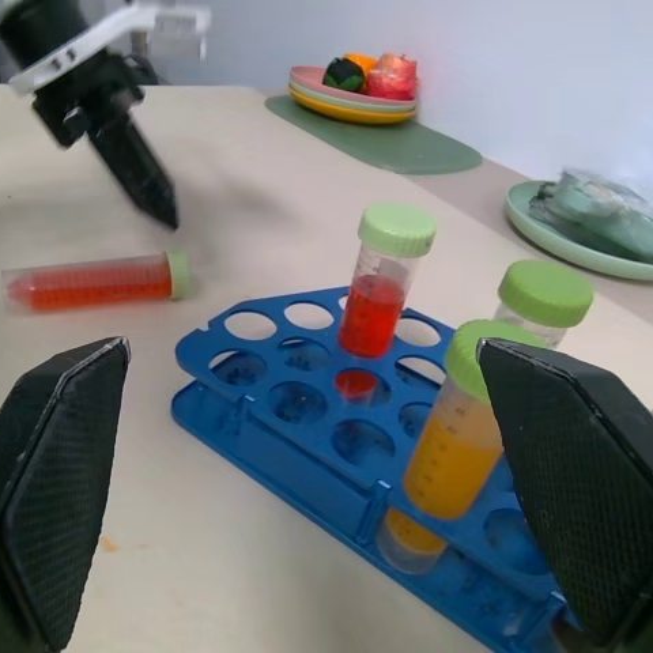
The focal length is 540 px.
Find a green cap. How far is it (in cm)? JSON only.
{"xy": [542, 291], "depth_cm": 20.5}
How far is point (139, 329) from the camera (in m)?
0.331
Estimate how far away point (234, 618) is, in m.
0.201
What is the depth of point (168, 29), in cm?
28.4
